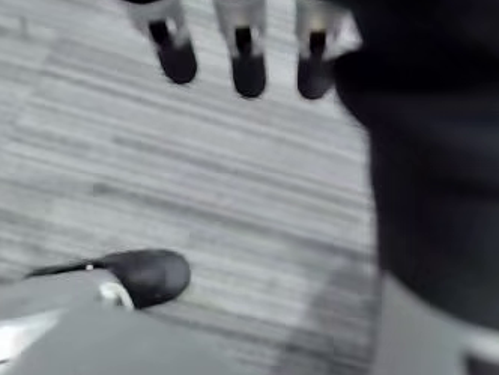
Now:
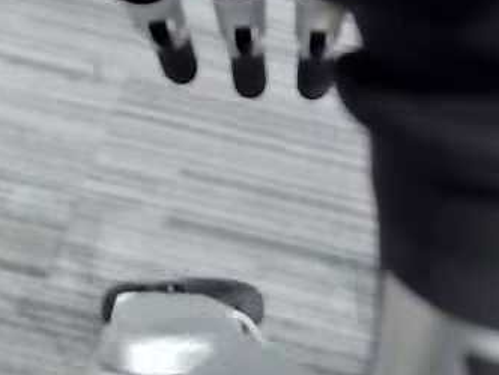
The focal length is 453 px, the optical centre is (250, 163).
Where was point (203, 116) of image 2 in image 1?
[136, 83]
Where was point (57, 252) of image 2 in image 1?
out of view
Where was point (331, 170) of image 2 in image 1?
[262, 143]
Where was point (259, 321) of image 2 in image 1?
[183, 286]
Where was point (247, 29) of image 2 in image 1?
on the gripper
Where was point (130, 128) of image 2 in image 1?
[58, 91]
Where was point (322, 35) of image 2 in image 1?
on the gripper
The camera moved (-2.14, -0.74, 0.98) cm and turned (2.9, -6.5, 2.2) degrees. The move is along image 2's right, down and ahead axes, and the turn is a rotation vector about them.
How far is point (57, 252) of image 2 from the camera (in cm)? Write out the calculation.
Same point in image 1: out of view, so can't triangulate
Estimated depth ≈ 52.4 cm
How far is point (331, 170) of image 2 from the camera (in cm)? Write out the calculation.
Same point in image 1: (262, 143)
Lens distortion: small
Without the rotation = (262, 143) rotated by (-2.9, 6.5, -2.2) degrees = (313, 164)
Parallax in x = 313 - 331 = -18 px
Pixels from centre = 313 - 250 = 63 px
Depth = (focal length * move right - pixels from centre * move ahead) / parallax = (453 * (-2.14) - 63 * 0.98) / (-18) = (-969.42 - 61.74) / (-18) = -1031.16 / (-18) = 57.3 cm
